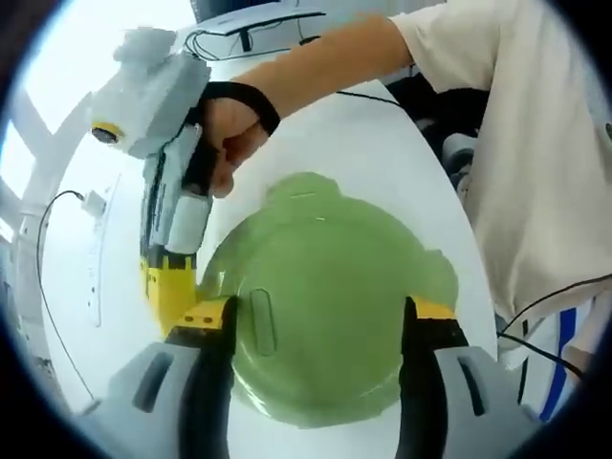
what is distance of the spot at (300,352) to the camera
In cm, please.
It's about 10.4 cm away.
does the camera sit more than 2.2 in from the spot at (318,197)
yep
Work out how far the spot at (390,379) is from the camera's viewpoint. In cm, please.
9.2 cm, roughly.
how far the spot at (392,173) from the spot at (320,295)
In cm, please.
Straight line: 19.0 cm.
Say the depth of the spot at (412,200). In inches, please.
Maybe 8.9 in.
